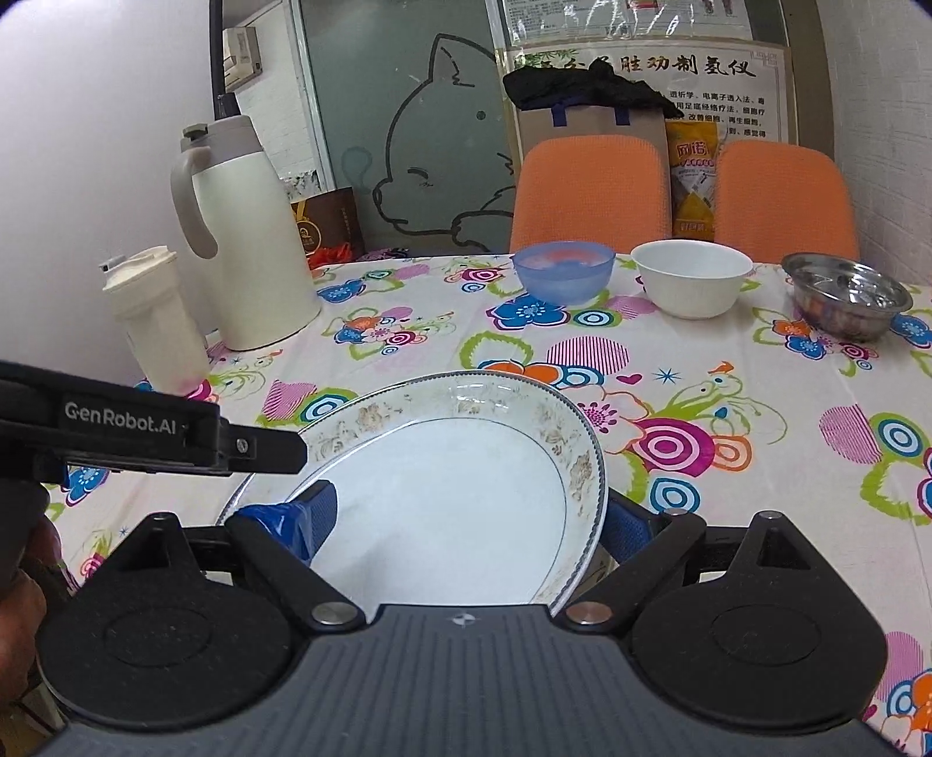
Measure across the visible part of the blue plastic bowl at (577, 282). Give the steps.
Physical size ~ 8.6 cm
Edge pixels: (518, 277), (611, 270)
Size in the image = sqrt((611 - 518)**2 + (277 - 270)**2) = 93 px
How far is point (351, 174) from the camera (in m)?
1.64
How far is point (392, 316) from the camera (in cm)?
44.9
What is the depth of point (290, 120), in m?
1.59
